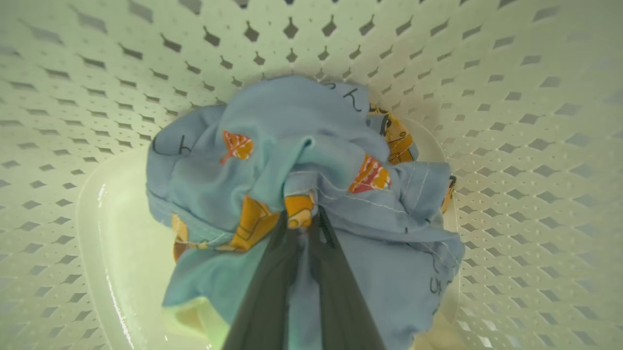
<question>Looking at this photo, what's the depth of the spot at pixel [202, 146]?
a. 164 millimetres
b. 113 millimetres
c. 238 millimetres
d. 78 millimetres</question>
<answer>b</answer>
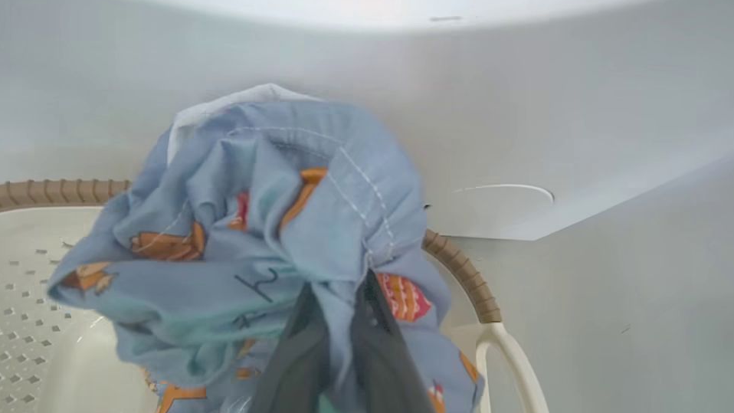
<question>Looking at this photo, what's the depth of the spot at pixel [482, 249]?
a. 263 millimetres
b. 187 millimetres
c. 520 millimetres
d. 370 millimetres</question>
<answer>d</answer>
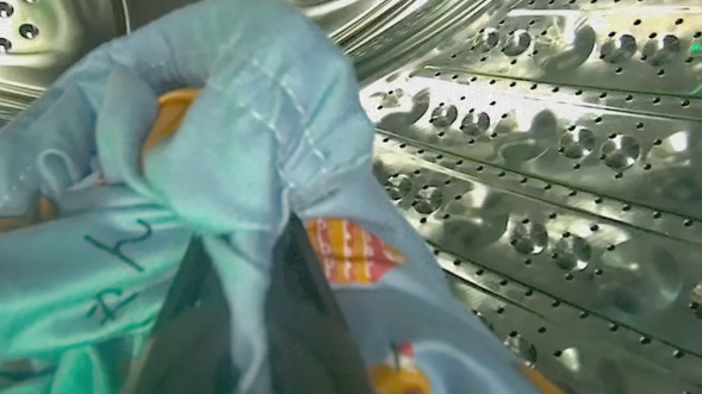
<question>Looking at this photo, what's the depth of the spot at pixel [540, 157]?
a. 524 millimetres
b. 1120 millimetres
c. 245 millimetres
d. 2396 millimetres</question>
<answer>c</answer>
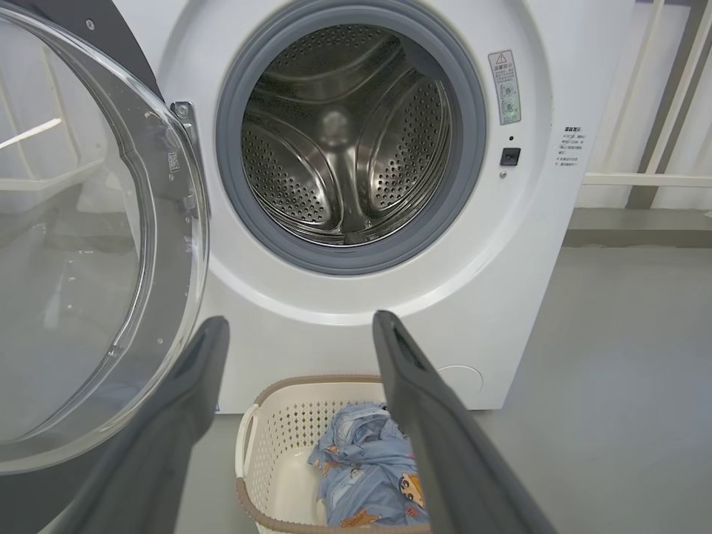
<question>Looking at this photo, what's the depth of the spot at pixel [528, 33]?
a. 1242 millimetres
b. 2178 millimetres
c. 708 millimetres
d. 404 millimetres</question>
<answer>d</answer>
